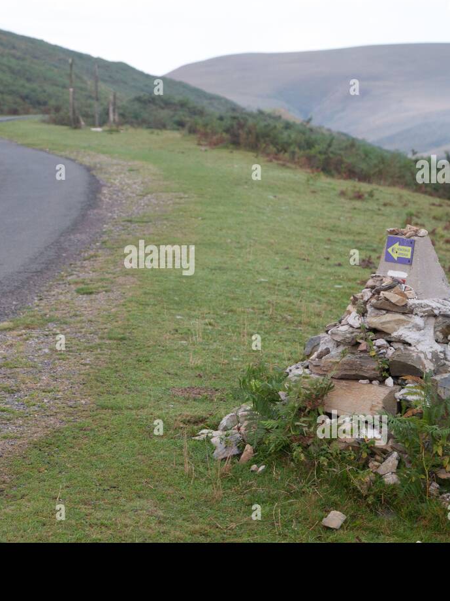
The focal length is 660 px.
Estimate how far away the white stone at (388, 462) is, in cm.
484.0
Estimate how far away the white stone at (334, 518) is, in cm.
451.6
